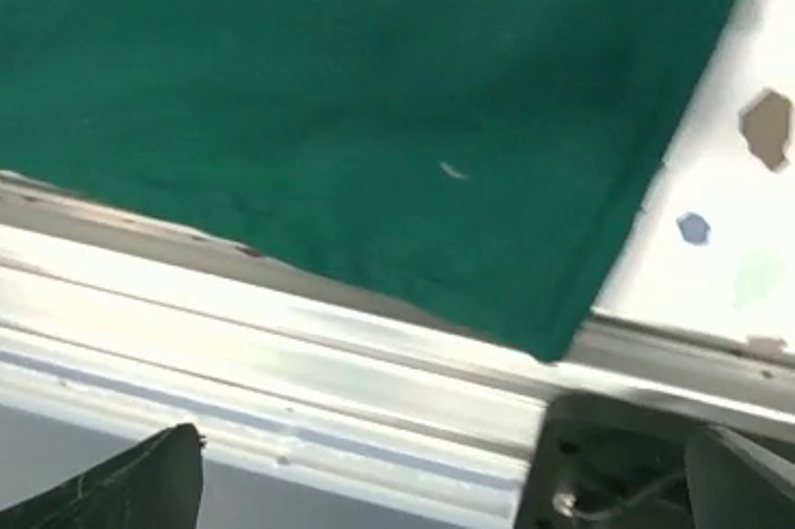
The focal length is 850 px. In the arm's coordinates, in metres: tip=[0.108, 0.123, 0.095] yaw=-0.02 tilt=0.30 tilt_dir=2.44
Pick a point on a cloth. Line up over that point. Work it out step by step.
Cloth: at (387, 46)
Spot straight below the gripper: (526, 205)
Error right in the image ≈ -0.034 m
Error up in the image ≈ 0.038 m
Image right, in the arm's axes = (cos(yaw), sin(yaw)) = (cos(-0.02), sin(-0.02)) = (1.000, -0.020)
Image up, in the arm's axes = (-sin(yaw), cos(yaw)) = (0.020, 1.000)
Move = error right × image right + error up × image up = -0.034 × (1.000, -0.020) + 0.038 × (0.020, 1.000) = (-0.033, 0.039) m
New position = tip + move = (0.108, 0.123) + (-0.033, 0.039) = (0.075, 0.162) m
Distance to move = √((-0.033)² + 0.039²) = 0.051 m
Lined up before the move (within 0.02 m)? 0.051 ≥ 0.02, so no
